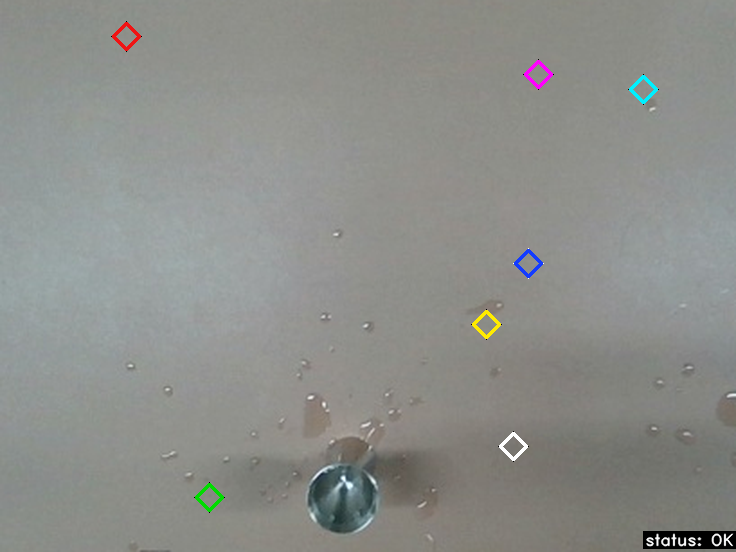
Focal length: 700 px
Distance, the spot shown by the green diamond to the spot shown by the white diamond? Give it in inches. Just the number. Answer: 10.1
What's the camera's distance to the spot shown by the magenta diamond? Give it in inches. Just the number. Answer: 23.0
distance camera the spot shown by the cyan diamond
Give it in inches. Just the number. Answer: 22.9
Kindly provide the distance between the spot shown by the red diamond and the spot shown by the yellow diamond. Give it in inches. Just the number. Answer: 14.6
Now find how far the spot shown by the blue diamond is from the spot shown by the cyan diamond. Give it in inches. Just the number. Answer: 7.0
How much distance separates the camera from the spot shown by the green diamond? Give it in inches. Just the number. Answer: 22.6
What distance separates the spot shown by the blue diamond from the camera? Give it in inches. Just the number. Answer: 22.7
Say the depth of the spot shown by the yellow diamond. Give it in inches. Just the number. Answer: 22.6
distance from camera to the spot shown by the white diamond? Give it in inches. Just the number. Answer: 22.5
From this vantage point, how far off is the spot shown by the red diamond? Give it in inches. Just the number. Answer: 23.2
